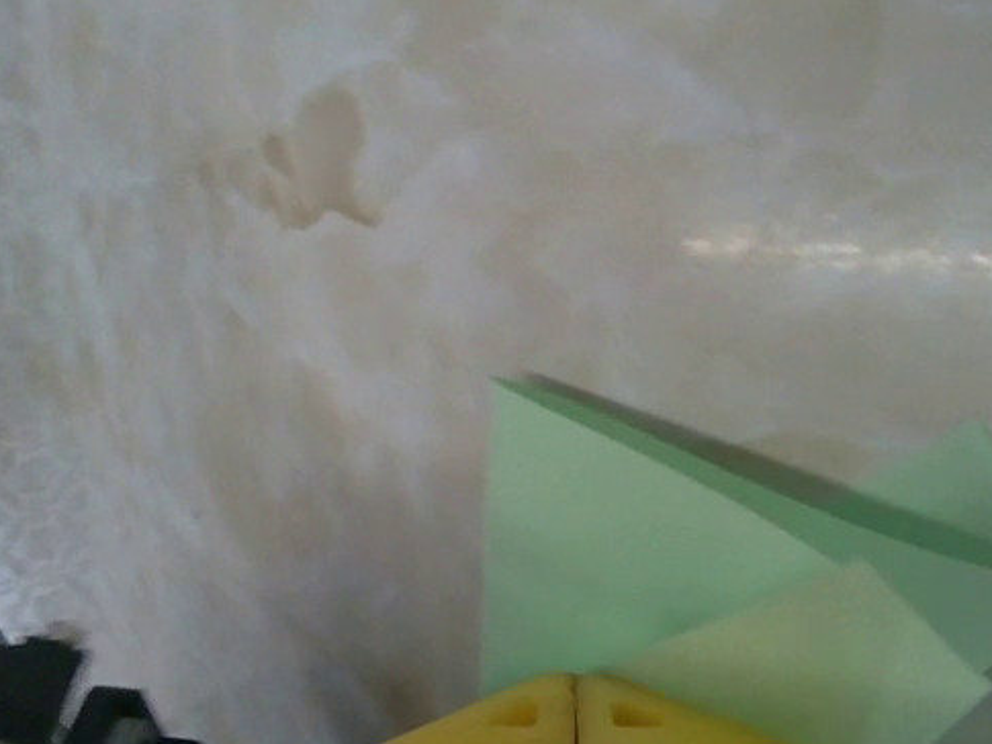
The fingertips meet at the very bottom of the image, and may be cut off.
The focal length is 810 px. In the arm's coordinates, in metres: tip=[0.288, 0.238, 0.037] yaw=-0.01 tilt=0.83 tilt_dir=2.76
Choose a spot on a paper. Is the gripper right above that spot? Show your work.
Paper: pixel (628, 550)
Going straight down, the gripper lands at: (682, 656)
Gap right in the image: about -0.010 m
Gap up in the image: about 0.013 m
Image right, in the arm's axes = (cos(yaw), sin(yaw)) = (cos(-0.01), sin(-0.01)) = (1.000, -0.010)
Image up, in the arm's axes = (-sin(yaw), cos(yaw)) = (0.010, 1.000)
Move = gap right * image right + gap up * image up = -0.010 * (1.000, -0.010) + 0.013 * (0.010, 1.000) = (-0.010, 0.013) m
New position = tip + move = (0.288, 0.238) + (-0.010, 0.013) = (0.278, 0.251) m
Distance to move = sqrt((-0.010)^2 + 0.013^2) = 0.016 m
Lined up (within 0.02 m)? 0.016 < 0.02, so yes
